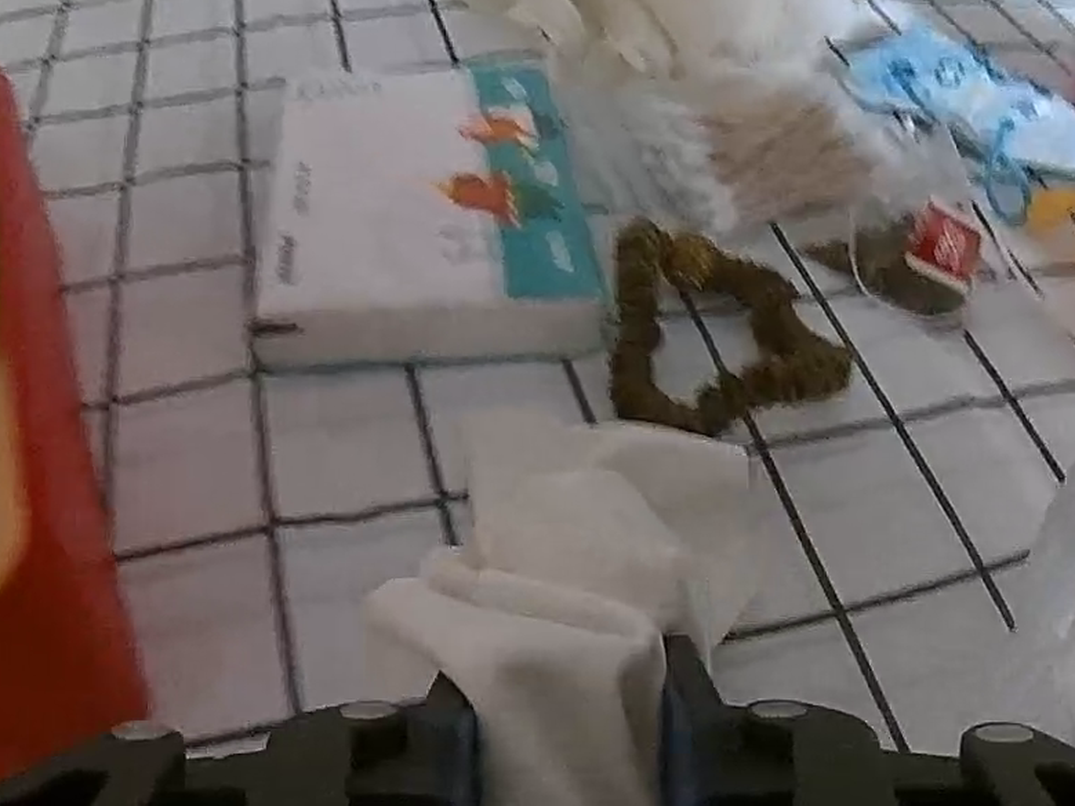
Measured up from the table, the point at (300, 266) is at 2.0 cm.
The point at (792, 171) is 1.5 cm above the table.
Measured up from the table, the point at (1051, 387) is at 0.0 cm.
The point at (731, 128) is 1.9 cm above the table.
